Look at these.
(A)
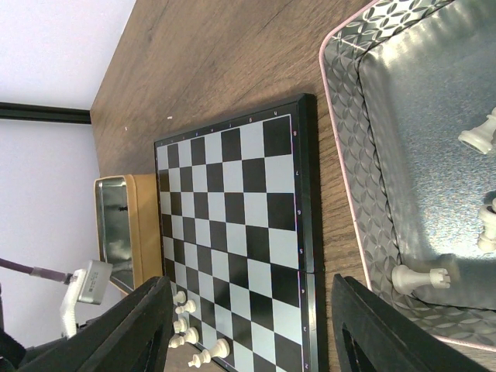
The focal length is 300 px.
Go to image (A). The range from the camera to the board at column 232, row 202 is 12.2 inches.
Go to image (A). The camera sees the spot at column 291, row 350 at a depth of 10.3 inches.
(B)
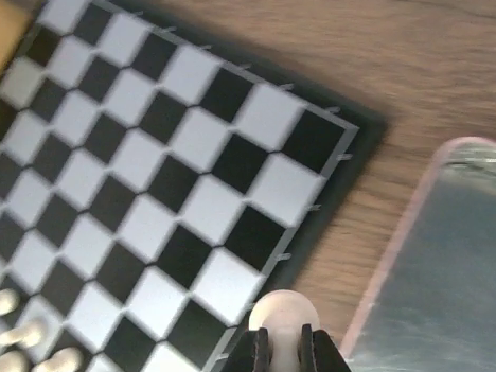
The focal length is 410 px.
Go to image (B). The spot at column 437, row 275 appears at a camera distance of 8.0 inches.
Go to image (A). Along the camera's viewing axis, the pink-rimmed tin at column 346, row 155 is 7.0 inches out.
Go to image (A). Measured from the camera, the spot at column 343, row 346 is 3.4 inches away.
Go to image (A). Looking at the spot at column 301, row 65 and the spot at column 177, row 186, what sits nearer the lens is the spot at column 301, row 65.
